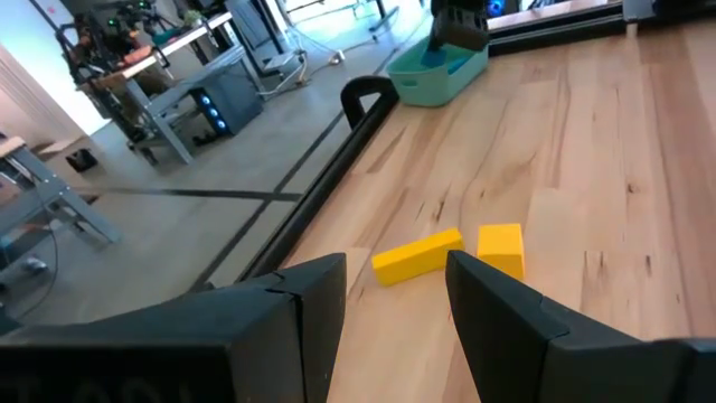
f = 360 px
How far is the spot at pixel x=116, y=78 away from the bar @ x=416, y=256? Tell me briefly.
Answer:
Around 3.3m.
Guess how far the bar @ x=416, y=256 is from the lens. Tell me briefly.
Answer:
0.3m.
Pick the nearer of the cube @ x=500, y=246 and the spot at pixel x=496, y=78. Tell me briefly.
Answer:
It's the cube @ x=500, y=246.
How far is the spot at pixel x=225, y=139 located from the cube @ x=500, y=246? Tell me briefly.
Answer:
About 3.4m, straight-line.
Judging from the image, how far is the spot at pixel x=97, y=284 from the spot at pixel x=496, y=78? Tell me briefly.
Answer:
approx 2.5m
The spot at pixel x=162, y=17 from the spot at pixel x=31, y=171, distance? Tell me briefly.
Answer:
Close to 1.8m.
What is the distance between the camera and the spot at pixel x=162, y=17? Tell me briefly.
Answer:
Roughly 3.3m.
